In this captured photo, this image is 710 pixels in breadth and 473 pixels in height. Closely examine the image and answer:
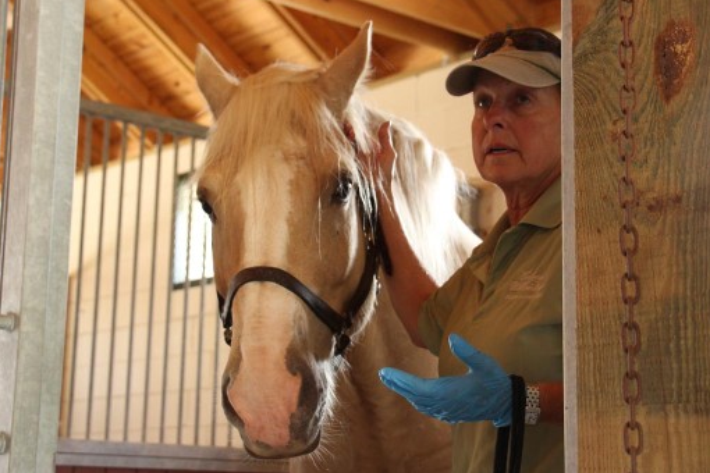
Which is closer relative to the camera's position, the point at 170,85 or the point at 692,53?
the point at 692,53

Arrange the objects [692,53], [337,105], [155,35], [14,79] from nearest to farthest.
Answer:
[692,53] < [14,79] < [337,105] < [155,35]

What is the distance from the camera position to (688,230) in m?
1.03

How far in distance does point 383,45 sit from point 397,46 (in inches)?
3.7

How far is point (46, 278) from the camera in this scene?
5.09 feet

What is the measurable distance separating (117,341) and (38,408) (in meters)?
5.54

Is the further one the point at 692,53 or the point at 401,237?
the point at 401,237

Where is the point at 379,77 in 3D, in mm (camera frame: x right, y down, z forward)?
(122, -796, 5629)

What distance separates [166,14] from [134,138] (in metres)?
1.39

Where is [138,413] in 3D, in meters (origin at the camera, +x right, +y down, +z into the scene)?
(-1.28, 1.05, 6.67)

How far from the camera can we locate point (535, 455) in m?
1.65

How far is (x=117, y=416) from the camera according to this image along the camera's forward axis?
6807 mm

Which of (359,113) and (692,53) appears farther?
(359,113)

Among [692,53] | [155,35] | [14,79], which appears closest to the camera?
[692,53]

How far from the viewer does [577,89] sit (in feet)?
3.74

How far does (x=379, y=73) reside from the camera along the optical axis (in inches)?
223

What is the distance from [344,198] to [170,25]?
4.24 meters

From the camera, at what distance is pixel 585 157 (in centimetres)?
112

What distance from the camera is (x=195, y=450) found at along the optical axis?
11.5 feet

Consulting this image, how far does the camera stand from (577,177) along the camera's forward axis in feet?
3.69

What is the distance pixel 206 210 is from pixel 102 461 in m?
1.52

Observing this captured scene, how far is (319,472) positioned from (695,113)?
1420mm

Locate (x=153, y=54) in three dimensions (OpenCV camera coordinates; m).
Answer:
(-1.17, -1.06, 6.56)
